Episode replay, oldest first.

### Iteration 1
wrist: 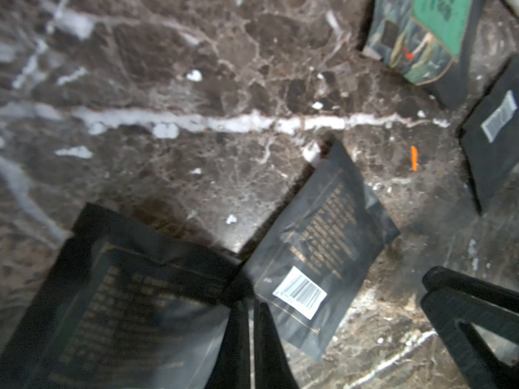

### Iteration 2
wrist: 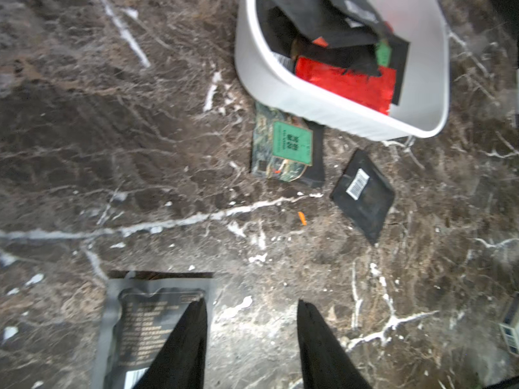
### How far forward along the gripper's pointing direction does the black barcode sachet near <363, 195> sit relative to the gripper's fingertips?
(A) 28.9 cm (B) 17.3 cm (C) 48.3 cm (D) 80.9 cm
B

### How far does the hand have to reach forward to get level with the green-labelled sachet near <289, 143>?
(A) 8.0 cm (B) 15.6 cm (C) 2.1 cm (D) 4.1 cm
B

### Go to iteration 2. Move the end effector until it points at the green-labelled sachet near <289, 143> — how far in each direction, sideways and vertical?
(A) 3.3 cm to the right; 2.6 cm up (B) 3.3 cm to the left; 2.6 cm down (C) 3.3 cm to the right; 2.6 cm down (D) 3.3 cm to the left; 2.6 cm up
A

